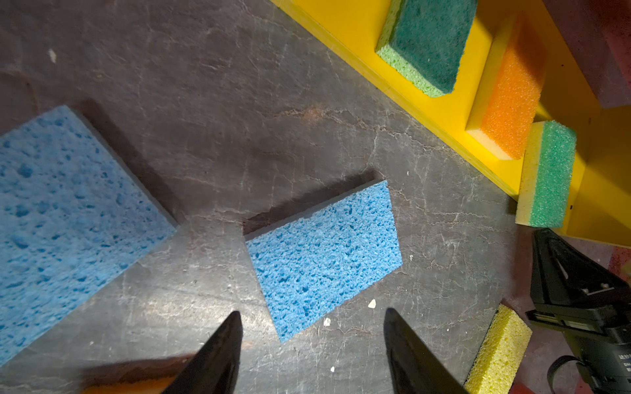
closer to gripper tips (the green-topped sponge near (550, 146), the orange-topped sponge near (513, 74)): The orange-topped sponge
the green sponge near (426, 30) relative offset (hand frame): 8.7 cm to the right, then 11.7 cm up, then 13.8 cm forward
measured fingertip distance to the blue sponge near (329, 251): 7.6 cm
